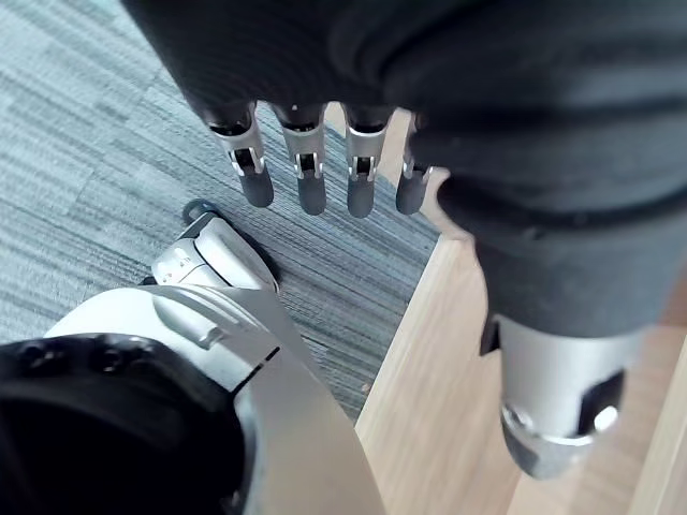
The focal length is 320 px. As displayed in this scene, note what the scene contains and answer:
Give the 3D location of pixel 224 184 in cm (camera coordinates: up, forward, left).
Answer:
(14.0, 56.1, 22.2)

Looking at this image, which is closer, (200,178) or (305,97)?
(305,97)

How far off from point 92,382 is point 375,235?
1.883ft

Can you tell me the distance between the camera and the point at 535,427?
64 mm

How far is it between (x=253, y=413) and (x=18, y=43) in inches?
27.43

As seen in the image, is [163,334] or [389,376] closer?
[163,334]

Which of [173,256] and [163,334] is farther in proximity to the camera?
[173,256]

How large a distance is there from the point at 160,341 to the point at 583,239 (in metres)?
0.127

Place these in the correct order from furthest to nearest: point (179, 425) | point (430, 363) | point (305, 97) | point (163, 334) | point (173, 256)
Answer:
point (430, 363) > point (173, 256) > point (163, 334) > point (179, 425) > point (305, 97)

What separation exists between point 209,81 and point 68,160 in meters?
0.596

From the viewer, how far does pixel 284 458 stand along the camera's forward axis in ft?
0.353

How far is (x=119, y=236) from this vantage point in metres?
0.515

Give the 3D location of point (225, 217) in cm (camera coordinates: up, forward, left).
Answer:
(8.3, 56.1, 22.0)

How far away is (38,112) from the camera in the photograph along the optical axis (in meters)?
0.479

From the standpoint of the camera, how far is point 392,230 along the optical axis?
660 mm

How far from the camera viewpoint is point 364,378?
25.28 inches

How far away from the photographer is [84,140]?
0.499 meters

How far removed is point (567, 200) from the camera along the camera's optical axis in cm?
4.4

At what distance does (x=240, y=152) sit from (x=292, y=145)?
28 millimetres

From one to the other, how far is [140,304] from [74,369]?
3.3 cm

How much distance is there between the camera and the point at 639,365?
36.8cm

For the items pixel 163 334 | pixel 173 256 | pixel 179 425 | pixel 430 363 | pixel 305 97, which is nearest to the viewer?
pixel 305 97

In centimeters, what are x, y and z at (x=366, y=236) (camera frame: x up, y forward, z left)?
(5.7, 64.2, -2.5)
